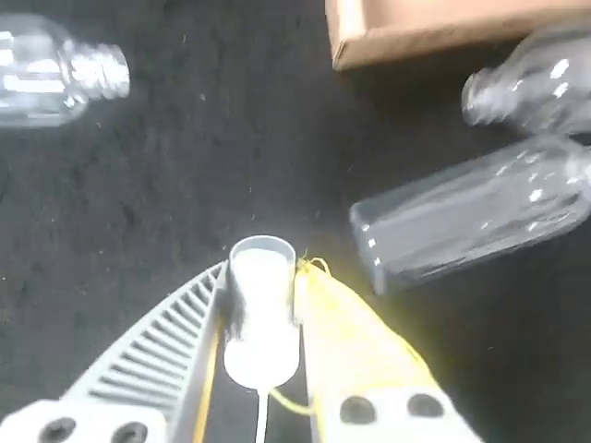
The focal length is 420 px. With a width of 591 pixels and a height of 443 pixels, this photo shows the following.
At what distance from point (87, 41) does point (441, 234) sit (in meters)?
0.18

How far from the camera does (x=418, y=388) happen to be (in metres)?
0.08

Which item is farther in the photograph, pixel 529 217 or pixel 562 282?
pixel 562 282

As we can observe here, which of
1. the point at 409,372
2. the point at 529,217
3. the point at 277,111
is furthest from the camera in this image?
the point at 277,111

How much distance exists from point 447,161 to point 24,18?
0.21 metres

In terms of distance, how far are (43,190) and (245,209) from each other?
10.0 centimetres

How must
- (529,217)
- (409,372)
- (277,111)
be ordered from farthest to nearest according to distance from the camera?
(277,111) → (529,217) → (409,372)

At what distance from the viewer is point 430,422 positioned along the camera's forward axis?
0.244 ft

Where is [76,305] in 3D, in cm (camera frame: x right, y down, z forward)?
(-10.7, 4.6, 21.6)

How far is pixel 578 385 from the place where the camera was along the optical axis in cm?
21.6

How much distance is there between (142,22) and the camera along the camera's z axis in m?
0.20

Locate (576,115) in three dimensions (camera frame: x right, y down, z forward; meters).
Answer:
(0.114, -0.039, 0.165)

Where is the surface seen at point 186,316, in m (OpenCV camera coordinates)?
(-0.025, 0.025, 0.105)

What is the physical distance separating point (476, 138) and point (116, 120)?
0.563 ft

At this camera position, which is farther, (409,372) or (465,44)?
(465,44)

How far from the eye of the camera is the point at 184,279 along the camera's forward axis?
21.3 centimetres

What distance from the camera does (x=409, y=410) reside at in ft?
0.26

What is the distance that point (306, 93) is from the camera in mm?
199

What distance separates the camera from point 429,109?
19.7 centimetres

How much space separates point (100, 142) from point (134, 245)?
0.174 feet

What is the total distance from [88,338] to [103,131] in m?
0.11

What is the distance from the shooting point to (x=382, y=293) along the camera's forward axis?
20.6 centimetres
